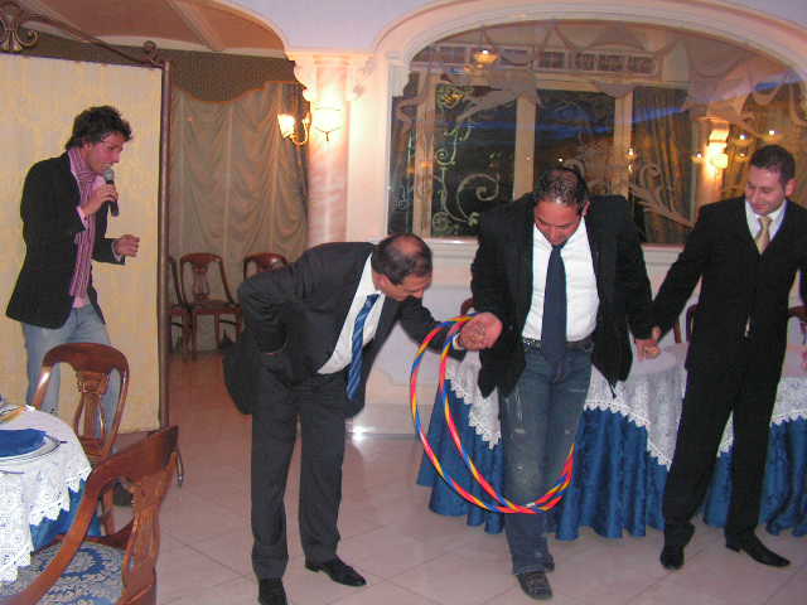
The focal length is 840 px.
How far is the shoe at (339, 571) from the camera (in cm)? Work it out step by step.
Edges: (307, 560), (363, 586)
Physical size across the line of sight ~ 25.0 cm
Size in the image = sqrt((363 - 307)**2 + (586 - 560)**2) = 62 px
Distance = focal length * physical size / size in the image = 840 * 25.0 / 62 = 338.7 cm
